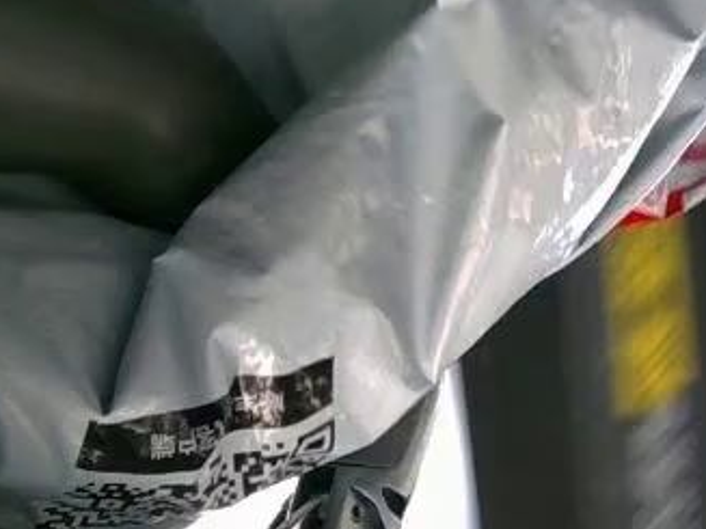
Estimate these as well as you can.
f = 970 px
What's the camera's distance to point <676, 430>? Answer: 32.5 centimeters.
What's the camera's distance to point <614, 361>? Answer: 33.1 centimeters.
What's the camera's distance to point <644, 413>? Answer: 32.7 centimeters.
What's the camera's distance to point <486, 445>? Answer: 33.1 centimeters.
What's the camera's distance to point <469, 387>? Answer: 33.5 centimeters.
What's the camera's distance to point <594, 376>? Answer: 33.0 centimeters.
